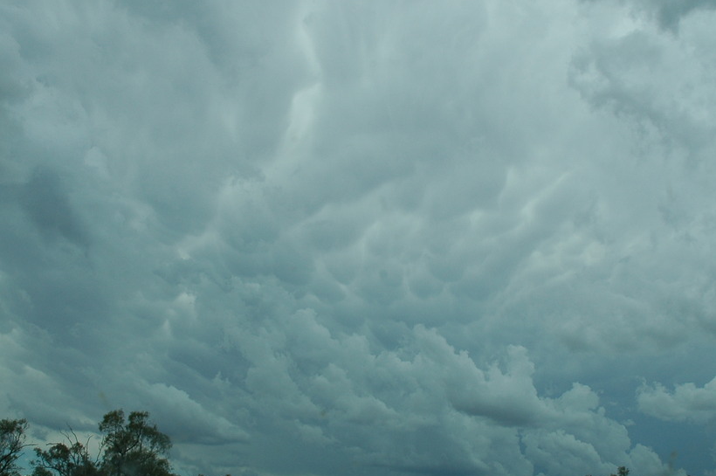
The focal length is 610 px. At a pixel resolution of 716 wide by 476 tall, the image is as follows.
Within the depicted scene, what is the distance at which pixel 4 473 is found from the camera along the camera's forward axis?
43921 millimetres

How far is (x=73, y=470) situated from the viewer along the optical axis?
49199 mm

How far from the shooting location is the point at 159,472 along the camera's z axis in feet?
183

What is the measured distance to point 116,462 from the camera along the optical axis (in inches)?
2058

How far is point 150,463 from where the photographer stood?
180 ft
